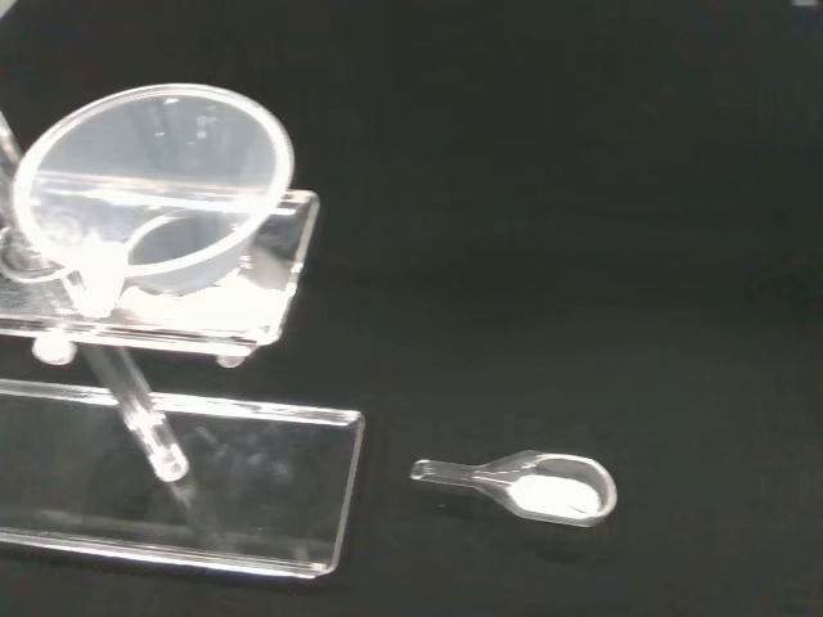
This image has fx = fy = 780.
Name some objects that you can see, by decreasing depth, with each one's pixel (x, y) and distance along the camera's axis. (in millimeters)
1. clear scoop: [572, 490], 417 mm
2. clear plastic cup: [160, 188], 311 mm

